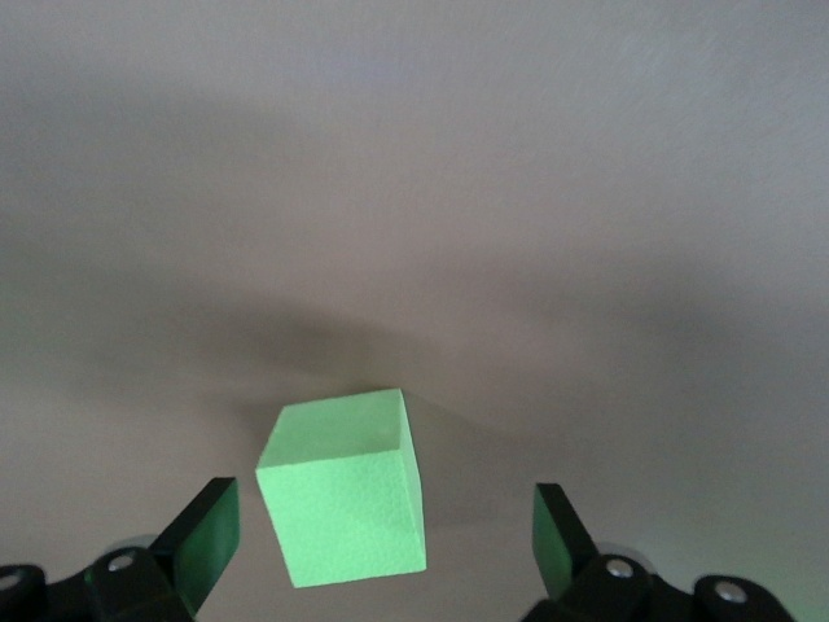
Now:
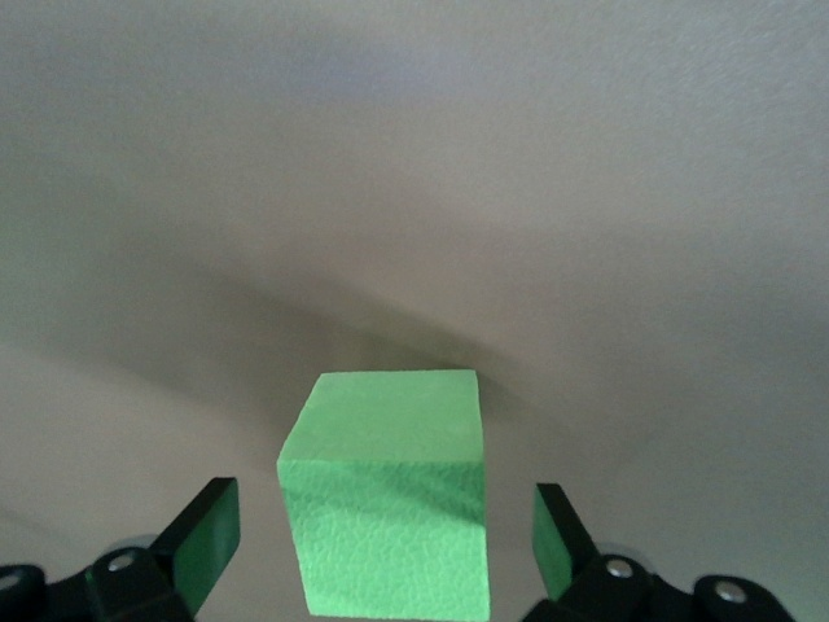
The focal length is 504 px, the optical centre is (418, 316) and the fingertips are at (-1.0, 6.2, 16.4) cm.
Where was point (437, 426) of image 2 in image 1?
[370, 431]
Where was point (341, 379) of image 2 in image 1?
[299, 409]
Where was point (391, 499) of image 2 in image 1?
[342, 487]
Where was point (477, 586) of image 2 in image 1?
[413, 542]
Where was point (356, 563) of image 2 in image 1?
[323, 539]
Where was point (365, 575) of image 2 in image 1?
[331, 548]
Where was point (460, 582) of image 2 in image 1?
[400, 541]
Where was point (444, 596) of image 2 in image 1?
[391, 555]
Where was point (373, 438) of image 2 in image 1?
[325, 445]
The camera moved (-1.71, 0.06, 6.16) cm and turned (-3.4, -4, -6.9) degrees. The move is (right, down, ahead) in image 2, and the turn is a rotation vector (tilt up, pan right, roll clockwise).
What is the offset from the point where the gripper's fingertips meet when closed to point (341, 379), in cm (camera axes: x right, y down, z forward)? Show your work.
Same point in image 1: (299, 409)
Lens distortion: small
With the camera's turn undone = (299, 409) rotated by (3.4, 4, 6.9) degrees = (328, 365)
Disparity in y = 365 − 379 = -14 px
Pixels from centre = 365 − 316 = 49 px
Depth = (focal length × move down − pixels from centre × move ahead) ÷ disparity = (504 × 0.06 − 49 × 6.16) ÷ (-14) = (30.24 − 301.84) ÷ (-14) = -271.6 ÷ (-14) = 19.4 cm
Right of the camera = (x − centre x) × depth ÷ focal length = (341 − 418) × 19.4 ÷ 504 = -3.0 cm
Down from the camera = (y − centre y) × depth ÷ focal length = (379 − 316) × 19.4 ÷ 504 = 2.4 cm
Offset = (right, down, depth) − fingertips = (-3.0, 2.4, 19.4) − (-1.0, 6.2, 16.4) = (-2.0, -3.8, 3.0) cm
Between the fingers? no
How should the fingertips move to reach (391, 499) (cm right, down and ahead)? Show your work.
Same point in image 1: (342, 487)
Lens distortion: small
With the camera's turn undone = (342, 487) rotated by (3.4, 4, 6.9) degrees = (361, 445)
Disparity in y = 445 − 499 = -54 px
Pixels from centre = 445 − 316 = 129 px
Depth = (focal length × move down − pixels from centre × move ahead) ÷ disparity = (504 × 0.06 − 129 × 6.16) ÷ (-54) = (30.24 − 794.64) ÷ (-54) = -764.4 ÷ (-54) = 14.2 cm
Right of the camera = (x − centre x) × depth ÷ focal length = (391 − 418) × 14.2 ÷ 504 = -0.8 cm
Down from the camera = (y − centre y) × depth ÷ focal length = (499 − 316) × 14.2 ÷ 504 = 5.2 cm
Offset = (right, down, depth) − fingertips = (-0.8, 5.2, 14.2) − (-1.0, 6.2, 16.4) = (0.2, -1.0, -2.2) cm
Between the fingers? maybe
